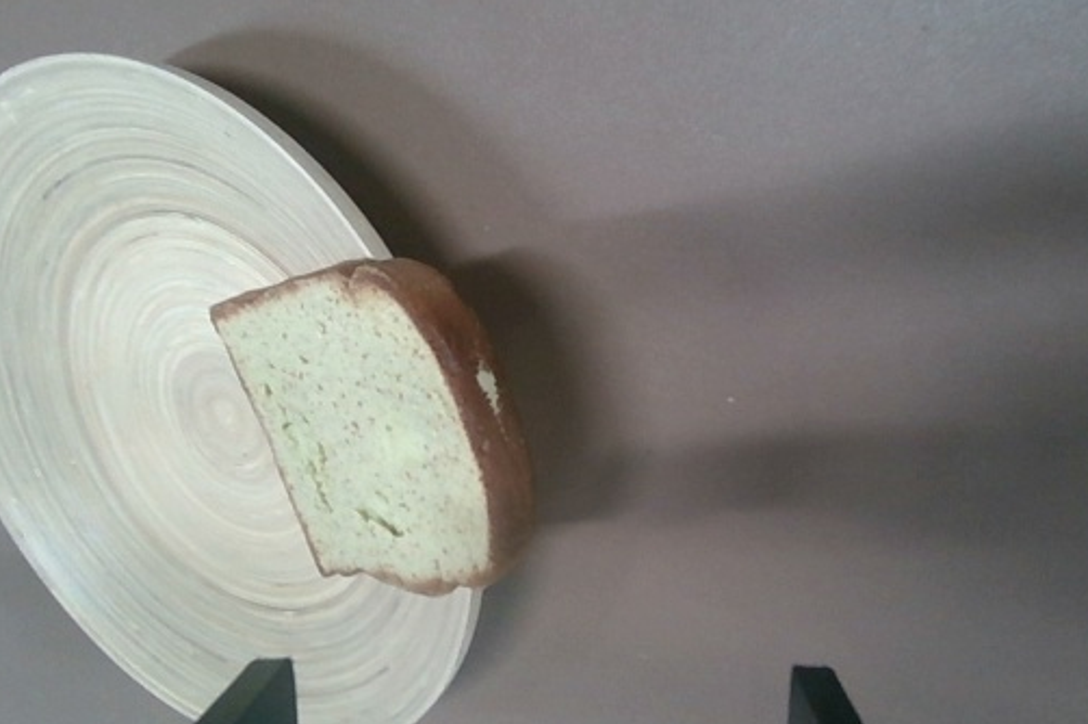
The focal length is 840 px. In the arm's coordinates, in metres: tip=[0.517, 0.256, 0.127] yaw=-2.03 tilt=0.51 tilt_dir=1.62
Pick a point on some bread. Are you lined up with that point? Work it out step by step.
Bread: at (367, 367)
Where the gripper would land: (744, 434)
Gap right in the image ≈ -0.100 m
Gap up in the image ≈ 0.030 m
Image right, in the arm's axes = (cos(yaw), sin(yaw)) = (cos(-2.03), sin(-2.03)) = (-0.443, -0.896)
Image up, in the arm's axes = (-sin(yaw), cos(yaw)) = (0.896, -0.443)
Move = gap right × image right + gap up × image up = -0.100 × (-0.443, -0.896) + 0.030 × (0.896, -0.443) = (0.071, 0.076) m
Goal = tip + move = (0.517, 0.256) + (0.071, 0.076) = (0.588, 0.332) m
Distance to move = √(0.071² + 0.076²) = 0.104 m
Lined up (within 0.02 m)? 0.104 ≥ 0.02, so no
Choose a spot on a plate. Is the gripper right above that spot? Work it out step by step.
Plate: at (111, 194)
Where the gripper would land: (744, 434)
Gap right in the image ≈ -0.258 m
Gap up in the image ≈ 0.069 m
Image right, in the arm's axes = (cos(yaw), sin(yaw)) = (cos(-2.03), sin(-2.03)) = (-0.443, -0.896)
Image up, in the arm's axes = (-sin(yaw), cos(yaw)) = (0.896, -0.443)
Move = gap right × image right + gap up × image up = -0.258 × (-0.443, -0.896) + 0.069 × (0.896, -0.443) = (0.176, 0.201) m
Goal = tip + move = (0.517, 0.256) + (0.176, 0.201) = (0.693, 0.457) m
Distance to move = √(0.176² + 0.201²) = 0.267 m
Lined up (within 0.02 m)? 0.267 ≥ 0.02, so no
